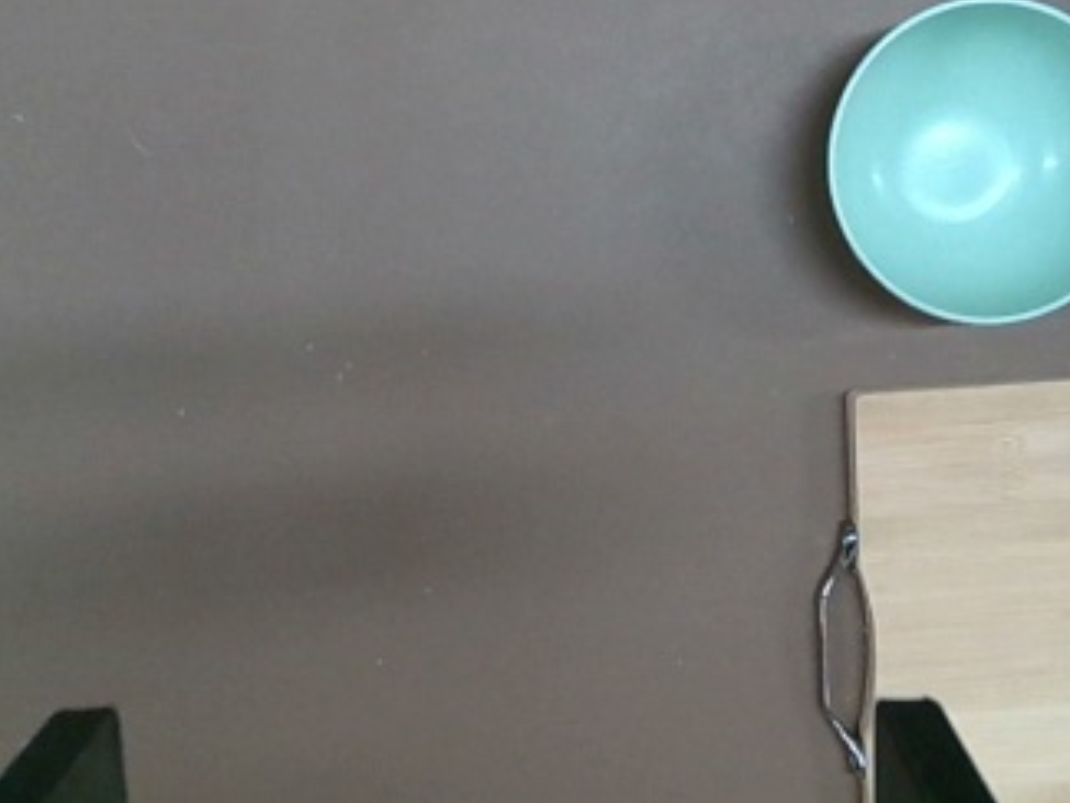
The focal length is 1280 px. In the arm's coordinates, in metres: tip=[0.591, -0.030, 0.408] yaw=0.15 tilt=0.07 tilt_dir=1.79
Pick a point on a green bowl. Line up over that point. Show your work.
Green bowl: pixel (992, 129)
Going straight down, the gripper lands at: (559, 345)
Offset right in the picture ≈ 0.191 m
Offset up in the picture ≈ 0.093 m
Picture right, in the arm's axes = (cos(yaw), sin(yaw)) = (cos(0.15), sin(0.15)) = (0.989, 0.149)
Picture up, in the arm's axes = (-sin(yaw), cos(yaw)) = (-0.149, 0.989)
Move = offset right · picture right + offset up · picture up = 0.191 · (0.989, 0.149) + 0.093 · (-0.149, 0.989) = (0.175, 0.120) m
New position = tip + move = (0.591, -0.030) + (0.175, 0.120) = (0.766, 0.090) m
Distance to move = √(0.175² + 0.120²) = 0.212 m
Already lined up (within 0.02 m)? 0.212 ≥ 0.02, so no
